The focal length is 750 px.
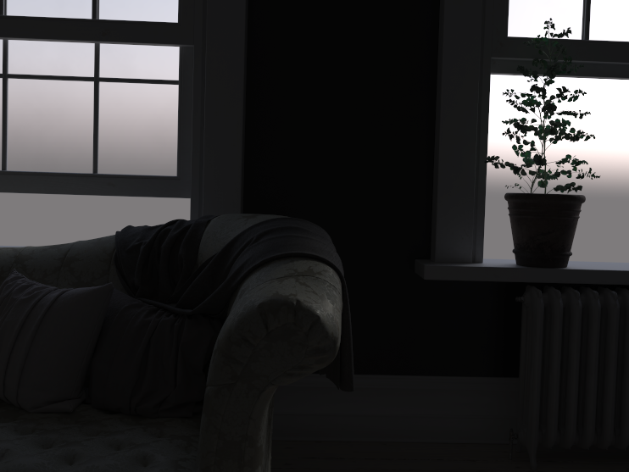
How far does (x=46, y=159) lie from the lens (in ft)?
12.0

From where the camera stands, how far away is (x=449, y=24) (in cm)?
352

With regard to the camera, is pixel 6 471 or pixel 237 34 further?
pixel 237 34

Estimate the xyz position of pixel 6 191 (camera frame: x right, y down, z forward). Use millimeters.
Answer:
(-1461, -210, 3627)

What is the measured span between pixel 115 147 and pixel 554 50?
216cm

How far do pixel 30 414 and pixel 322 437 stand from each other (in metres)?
1.58

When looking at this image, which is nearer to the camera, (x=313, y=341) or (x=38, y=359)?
(x=313, y=341)

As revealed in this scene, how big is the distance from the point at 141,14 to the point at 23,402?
1882 mm

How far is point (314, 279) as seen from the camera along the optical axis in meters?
2.23

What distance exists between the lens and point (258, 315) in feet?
6.69

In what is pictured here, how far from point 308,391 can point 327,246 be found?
1433mm

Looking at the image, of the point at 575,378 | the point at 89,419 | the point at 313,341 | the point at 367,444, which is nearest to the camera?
the point at 313,341

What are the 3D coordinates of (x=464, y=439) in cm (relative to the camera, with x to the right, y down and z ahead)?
(75, 102, 373)

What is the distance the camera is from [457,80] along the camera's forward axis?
3.53 m

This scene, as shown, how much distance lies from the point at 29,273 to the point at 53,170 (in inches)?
29.9

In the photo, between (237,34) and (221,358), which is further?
(237,34)

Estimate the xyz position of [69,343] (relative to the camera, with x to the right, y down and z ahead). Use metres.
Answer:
(-0.85, 0.37, 2.64)

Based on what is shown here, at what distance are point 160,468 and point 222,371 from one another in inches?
13.8

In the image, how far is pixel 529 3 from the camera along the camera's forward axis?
357cm

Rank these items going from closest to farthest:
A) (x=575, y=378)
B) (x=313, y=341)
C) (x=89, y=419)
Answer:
(x=313, y=341) < (x=89, y=419) < (x=575, y=378)

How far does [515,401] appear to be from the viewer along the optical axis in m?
3.75

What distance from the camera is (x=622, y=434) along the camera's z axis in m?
3.41

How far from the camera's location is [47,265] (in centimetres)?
307
